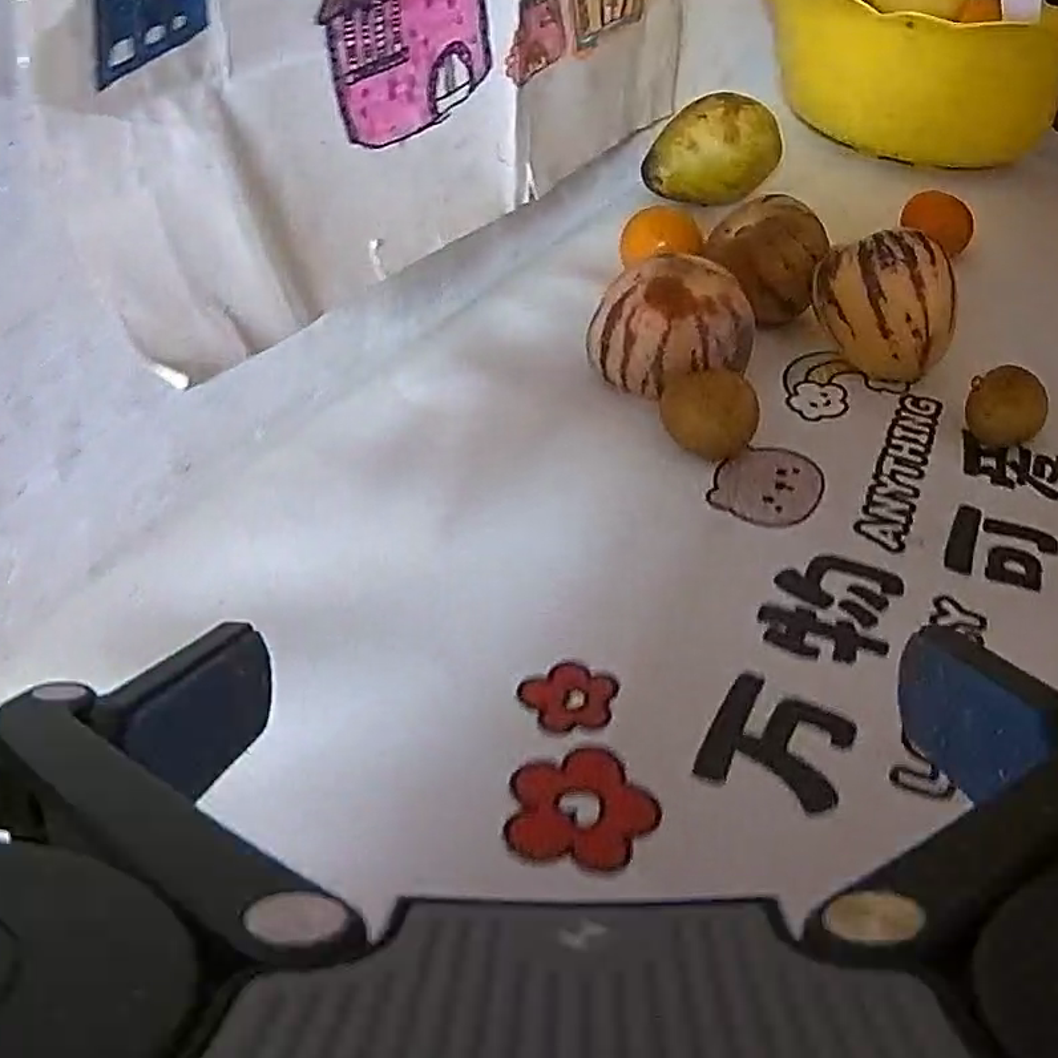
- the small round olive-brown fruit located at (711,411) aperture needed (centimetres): 2.8
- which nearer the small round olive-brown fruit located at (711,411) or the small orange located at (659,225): small round olive-brown fruit
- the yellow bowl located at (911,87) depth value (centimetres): 48.2
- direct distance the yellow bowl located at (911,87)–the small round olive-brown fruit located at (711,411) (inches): 11.5
